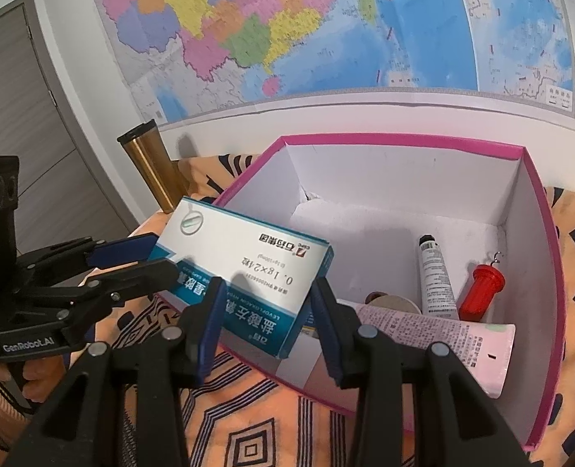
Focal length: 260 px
Q1. In this picture, how far from the camera is pixel column 377, row 82? [cm] Number only.
A1. 24.2

Q2. Looking at this photo, what's the depth of pixel column 461, row 120? [cm] Number only.
A2. 21.1

Q3. Given 10 centimeters, is pixel column 415, row 169 nearer the camera than that?
A3. no

Q4. Estimate, in the real 3D scene, the distance from pixel column 415, row 169 to pixel column 377, row 82. [cm] Number only.
A4. 10.8

Q5. Which is further into the scene, pixel column 198, row 113 or pixel column 268, row 109?
A5. pixel column 198, row 113

Q6. Would pixel column 211, row 395 be farther from the viewpoint than pixel column 178, row 32?
A6. no

